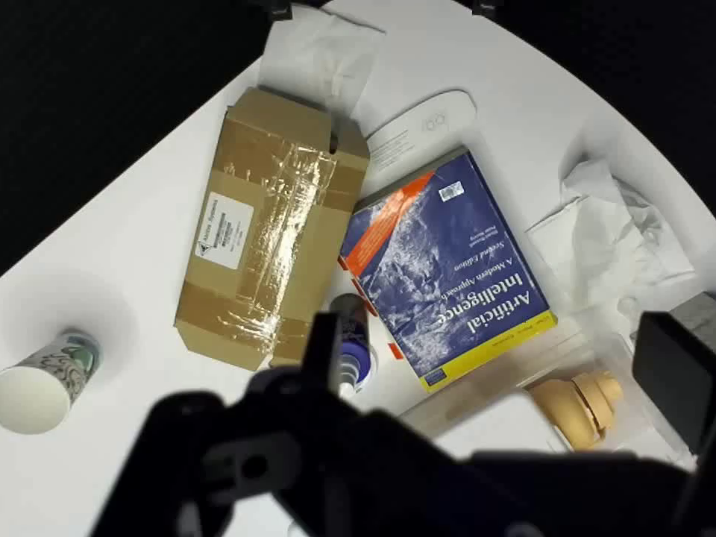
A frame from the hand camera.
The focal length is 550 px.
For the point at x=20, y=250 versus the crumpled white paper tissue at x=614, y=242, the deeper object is the point at x=20, y=250.
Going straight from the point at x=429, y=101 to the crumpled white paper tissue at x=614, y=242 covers twenty-six centimetres.
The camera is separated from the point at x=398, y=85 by sixty-one centimetres.
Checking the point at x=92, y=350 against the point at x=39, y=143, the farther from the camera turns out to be the point at x=39, y=143.
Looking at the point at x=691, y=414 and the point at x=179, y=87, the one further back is the point at x=179, y=87.
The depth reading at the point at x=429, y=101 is sixty-one centimetres.
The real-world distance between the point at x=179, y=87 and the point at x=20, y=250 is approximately fifty-nine centimetres.
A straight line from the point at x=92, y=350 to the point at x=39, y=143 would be eighty-six centimetres long.
